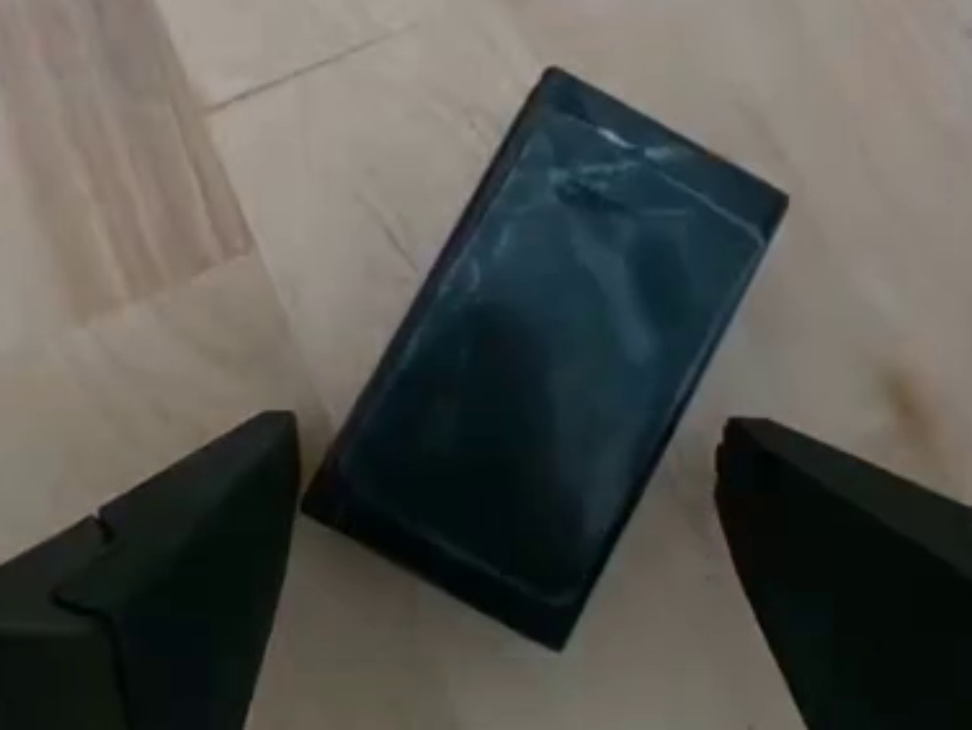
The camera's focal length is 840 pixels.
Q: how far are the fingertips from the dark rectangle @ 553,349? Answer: 2.0 cm.
